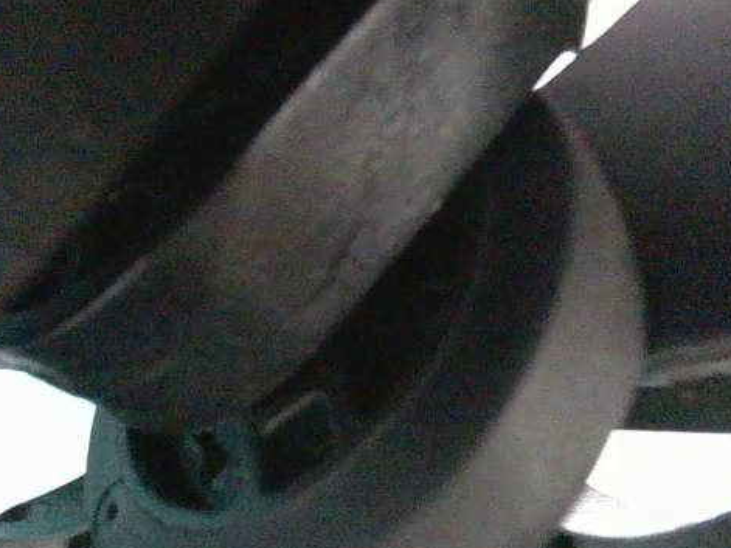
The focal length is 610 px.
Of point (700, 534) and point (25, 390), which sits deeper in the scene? Point (25, 390).
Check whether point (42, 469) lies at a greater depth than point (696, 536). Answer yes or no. Yes.
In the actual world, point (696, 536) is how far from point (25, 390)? Approx. 22.7 centimetres.
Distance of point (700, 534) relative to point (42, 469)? Approx. 21.6 centimetres.
